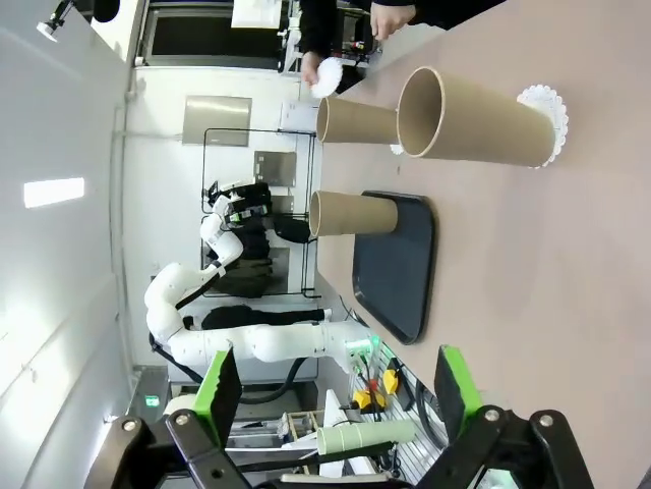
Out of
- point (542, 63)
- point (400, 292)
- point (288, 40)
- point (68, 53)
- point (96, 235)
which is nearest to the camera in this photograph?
point (542, 63)

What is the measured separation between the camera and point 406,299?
66.2 centimetres

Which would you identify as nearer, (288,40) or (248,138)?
(288,40)

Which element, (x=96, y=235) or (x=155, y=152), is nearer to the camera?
(x=96, y=235)

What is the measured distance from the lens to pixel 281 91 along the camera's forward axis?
4.034m

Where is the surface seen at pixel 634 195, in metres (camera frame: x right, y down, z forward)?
(0.270, -0.052, 0.237)

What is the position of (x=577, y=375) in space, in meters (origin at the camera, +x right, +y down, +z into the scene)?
(0.253, 0.122, 0.295)

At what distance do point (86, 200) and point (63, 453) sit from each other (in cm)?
231.8

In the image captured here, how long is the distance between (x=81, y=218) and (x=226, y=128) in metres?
1.955

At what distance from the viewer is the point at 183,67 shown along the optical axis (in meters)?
3.711

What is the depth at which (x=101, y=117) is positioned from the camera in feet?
9.947

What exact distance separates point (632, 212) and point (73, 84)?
137.17 inches

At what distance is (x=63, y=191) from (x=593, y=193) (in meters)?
3.326

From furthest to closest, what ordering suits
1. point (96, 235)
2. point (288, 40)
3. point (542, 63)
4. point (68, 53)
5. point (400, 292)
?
point (96, 235) → point (288, 40) → point (68, 53) → point (400, 292) → point (542, 63)

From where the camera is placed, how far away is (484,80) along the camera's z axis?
431mm

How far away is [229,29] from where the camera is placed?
3736 mm

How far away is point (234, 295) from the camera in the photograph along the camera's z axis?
4.321m

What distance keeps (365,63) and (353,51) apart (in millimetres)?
157

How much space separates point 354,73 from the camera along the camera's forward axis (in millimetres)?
3108

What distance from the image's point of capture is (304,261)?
4.808 metres

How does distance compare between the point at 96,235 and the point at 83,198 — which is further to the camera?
the point at 96,235

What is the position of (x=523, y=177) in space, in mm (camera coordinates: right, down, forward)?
(229, -89, 379)

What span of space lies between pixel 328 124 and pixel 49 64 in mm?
2684
